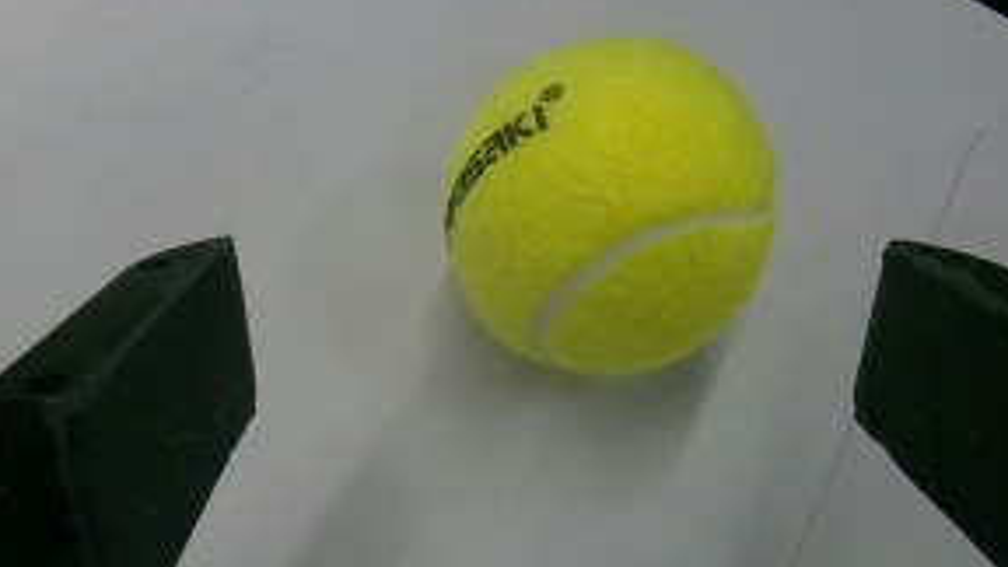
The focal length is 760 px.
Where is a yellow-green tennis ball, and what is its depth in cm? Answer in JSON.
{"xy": [614, 162], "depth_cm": 12.5}
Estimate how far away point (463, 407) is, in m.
0.170
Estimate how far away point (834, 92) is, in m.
0.236
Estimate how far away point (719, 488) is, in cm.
17.3
